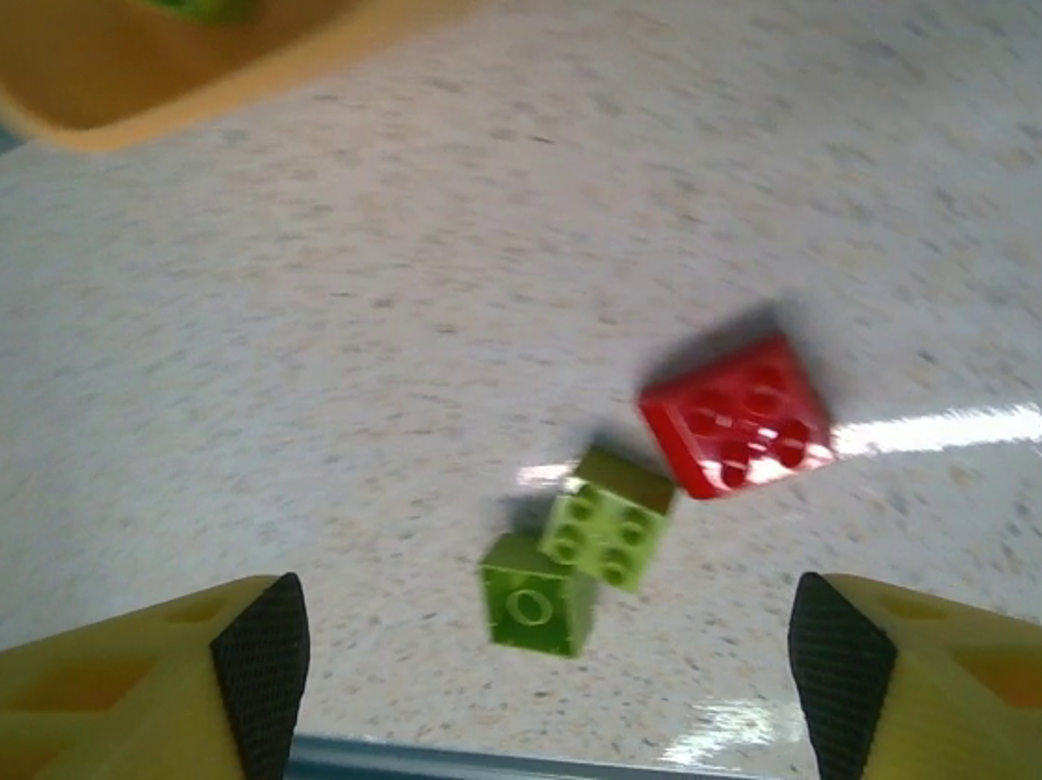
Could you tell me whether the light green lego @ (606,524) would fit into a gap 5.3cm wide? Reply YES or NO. YES
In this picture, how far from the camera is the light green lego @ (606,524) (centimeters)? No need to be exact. About 21cm.
